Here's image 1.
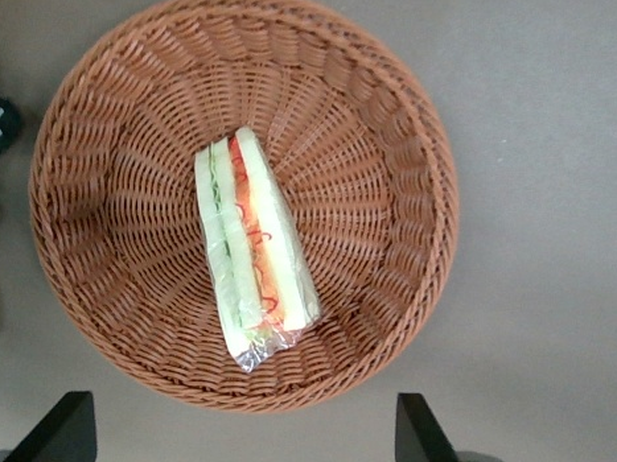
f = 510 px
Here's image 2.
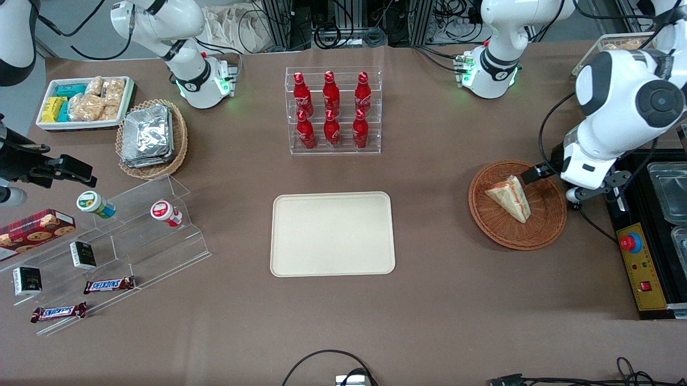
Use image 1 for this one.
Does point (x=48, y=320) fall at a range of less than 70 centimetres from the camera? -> Yep
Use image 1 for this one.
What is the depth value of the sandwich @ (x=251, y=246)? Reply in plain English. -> 30.9 centimetres from the camera.
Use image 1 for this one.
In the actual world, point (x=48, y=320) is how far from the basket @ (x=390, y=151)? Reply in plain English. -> About 31.6 centimetres.
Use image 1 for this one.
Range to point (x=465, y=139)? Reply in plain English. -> It's about 38.4 centimetres away.
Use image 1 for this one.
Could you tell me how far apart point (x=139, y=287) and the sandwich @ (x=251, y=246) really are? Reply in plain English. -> Around 14.5 centimetres.
